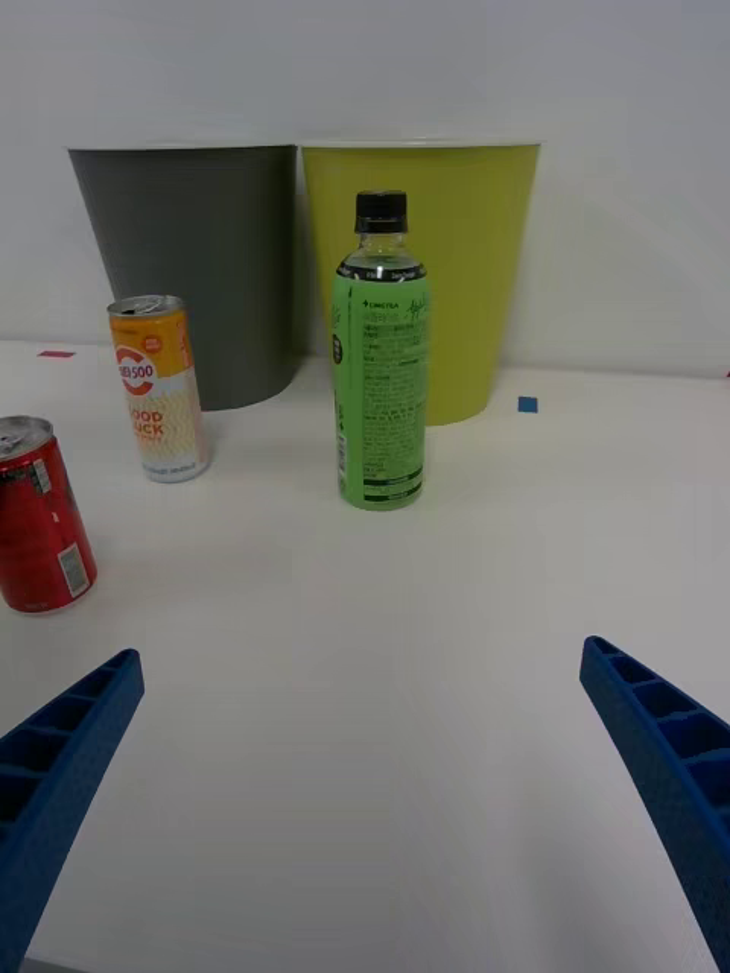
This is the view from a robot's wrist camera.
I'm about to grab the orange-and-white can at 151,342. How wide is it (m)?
~0.049 m.

